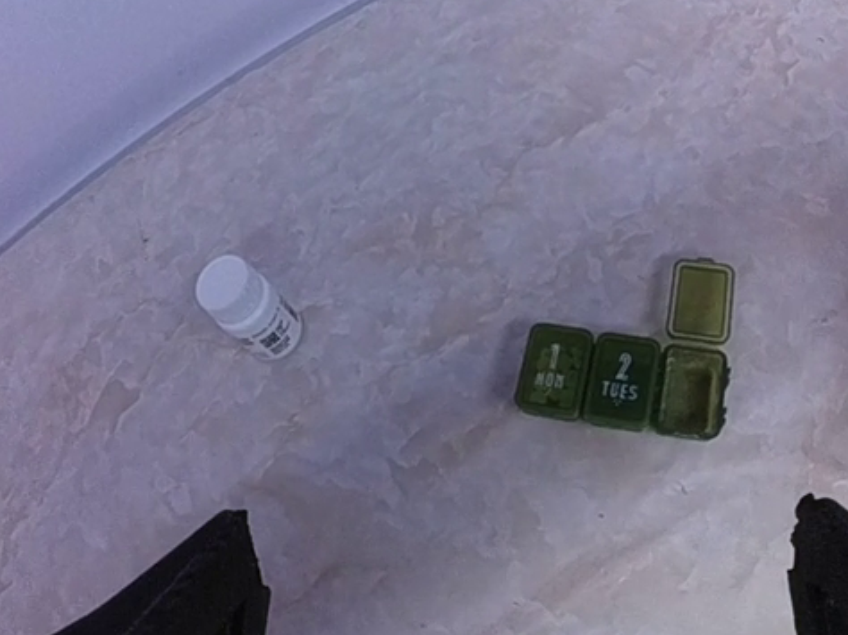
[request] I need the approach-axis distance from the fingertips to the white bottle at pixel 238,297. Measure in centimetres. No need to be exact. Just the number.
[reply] 16
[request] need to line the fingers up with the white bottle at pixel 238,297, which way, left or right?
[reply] left
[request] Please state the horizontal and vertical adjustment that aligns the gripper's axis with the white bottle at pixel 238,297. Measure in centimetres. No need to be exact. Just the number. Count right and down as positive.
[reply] (-13, 5)
